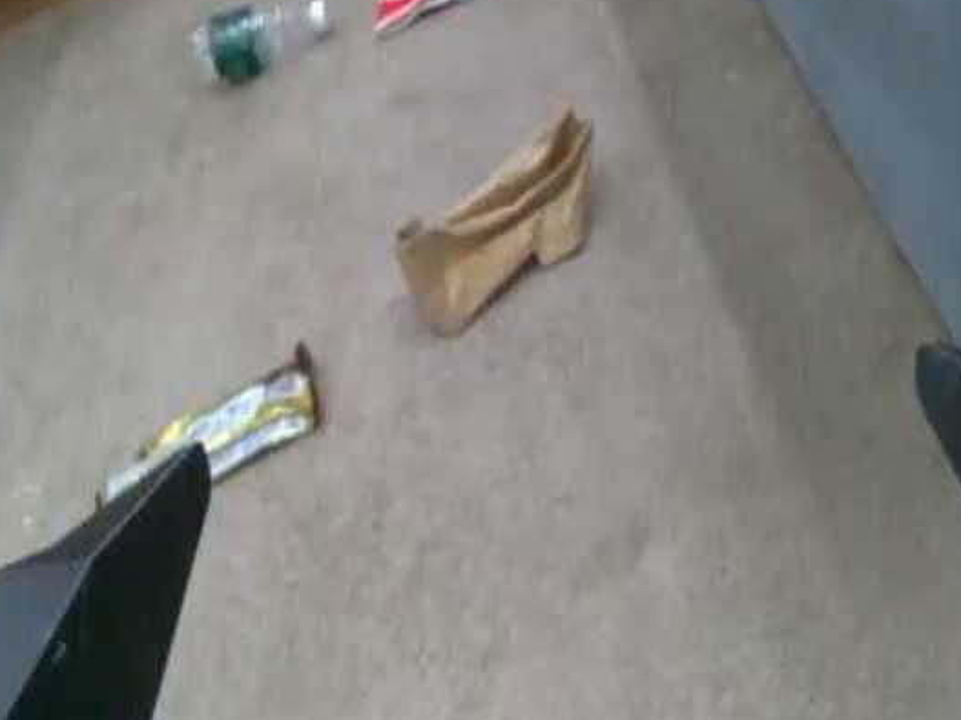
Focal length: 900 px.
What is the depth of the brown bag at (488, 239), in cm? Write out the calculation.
Physical span ≈ 16.3 cm
Edge pixels: (412, 294), (587, 169)
Span in the image = sqrt((587 - 412)^2 + (294 - 169)^2) = 215 px
Depth = focal length * physical span / span in the image = 900 * 16.3 / 215 = 68.2 cm
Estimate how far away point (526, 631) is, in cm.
54.3
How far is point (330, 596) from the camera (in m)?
0.605
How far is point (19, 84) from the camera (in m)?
1.372
